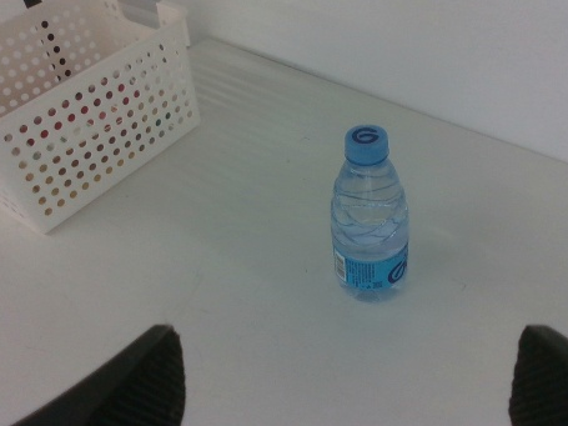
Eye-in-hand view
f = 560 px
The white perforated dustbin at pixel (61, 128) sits five hundred fifty-five millimetres from the camera.
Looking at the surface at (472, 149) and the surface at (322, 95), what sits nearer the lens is the surface at (472, 149).
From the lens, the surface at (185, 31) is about six hundred twenty-six millimetres away.
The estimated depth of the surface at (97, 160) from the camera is six hundred twelve millimetres.
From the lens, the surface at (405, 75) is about six hundred eighty millimetres away.
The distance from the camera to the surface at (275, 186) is six hundred twenty-eight millimetres.
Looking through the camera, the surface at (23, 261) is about five hundred ninety-two millimetres away.
